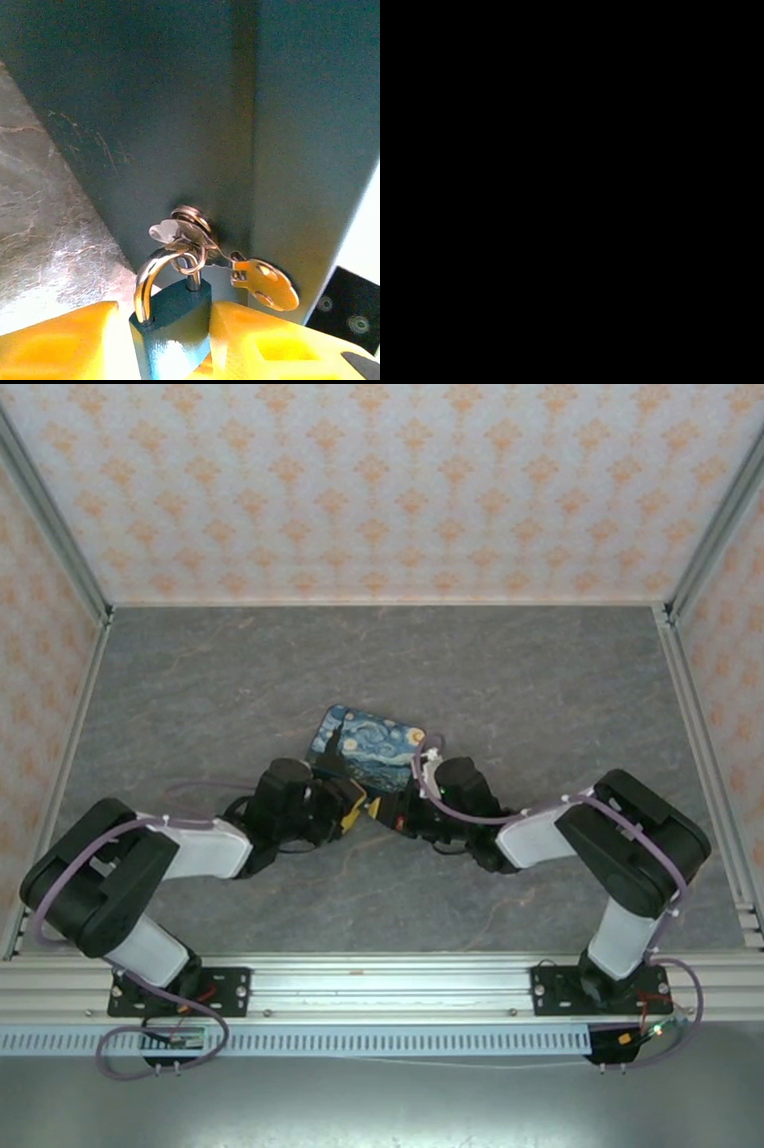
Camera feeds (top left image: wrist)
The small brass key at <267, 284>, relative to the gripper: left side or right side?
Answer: right
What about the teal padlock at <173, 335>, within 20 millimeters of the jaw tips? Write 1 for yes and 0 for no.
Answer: 1
